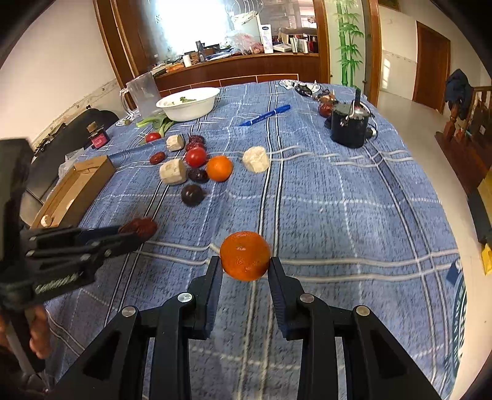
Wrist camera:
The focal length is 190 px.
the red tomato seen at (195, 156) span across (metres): 0.030
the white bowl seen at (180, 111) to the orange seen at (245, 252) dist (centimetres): 36.3
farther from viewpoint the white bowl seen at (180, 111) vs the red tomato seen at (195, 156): white bowl
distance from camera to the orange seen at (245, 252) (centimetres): 11.1
